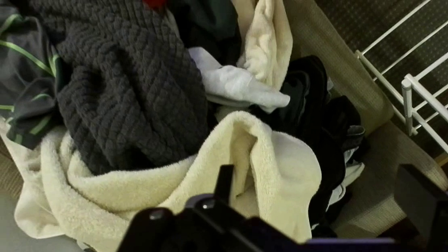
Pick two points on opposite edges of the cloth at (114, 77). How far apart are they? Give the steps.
Actual size: about 19.8 cm
Endpoints: (57, 94), (189, 56)
Size in the image = sqrt((189 - 57)^2 + (94 - 56)^2) = 137 px
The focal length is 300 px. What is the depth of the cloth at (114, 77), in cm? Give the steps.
Distance = focal length * actual size / size in the image = 300 * 19.8 / 137 = 43.4 cm
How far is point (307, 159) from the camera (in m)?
0.476
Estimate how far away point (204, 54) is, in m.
0.541
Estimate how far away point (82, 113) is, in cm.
39.5
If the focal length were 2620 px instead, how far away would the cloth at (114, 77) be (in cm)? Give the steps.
Distance = focal length * actual size / size in the image = 2620 * 19.8 / 137 = 378.7 cm
